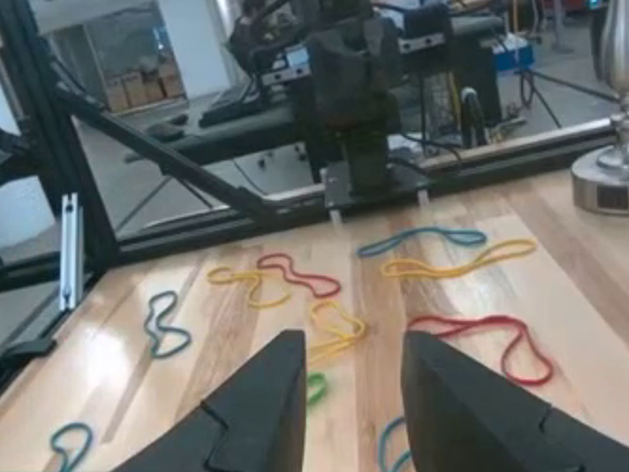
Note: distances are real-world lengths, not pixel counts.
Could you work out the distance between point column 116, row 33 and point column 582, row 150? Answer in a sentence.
In the real scene, point column 116, row 33 and point column 582, row 150 are separated by 4.431m, point to point.

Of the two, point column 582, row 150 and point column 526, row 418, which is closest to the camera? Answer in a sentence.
Of the two, point column 582, row 150 and point column 526, row 418, the one nearest the camera is point column 526, row 418.

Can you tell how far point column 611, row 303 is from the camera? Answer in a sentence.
From where the picture was taken, point column 611, row 303 is about 0.443m away.

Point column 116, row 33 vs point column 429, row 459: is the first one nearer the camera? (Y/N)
N

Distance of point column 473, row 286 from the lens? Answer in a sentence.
The camera is separated from point column 473, row 286 by 0.518m.

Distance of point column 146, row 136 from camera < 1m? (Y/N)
Y

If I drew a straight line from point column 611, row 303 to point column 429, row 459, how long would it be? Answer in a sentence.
The distance from point column 611, row 303 to point column 429, row 459 is 0.404m.

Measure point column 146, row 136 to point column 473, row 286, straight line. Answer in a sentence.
Point column 146, row 136 and point column 473, row 286 sit about 0.444m from each other.

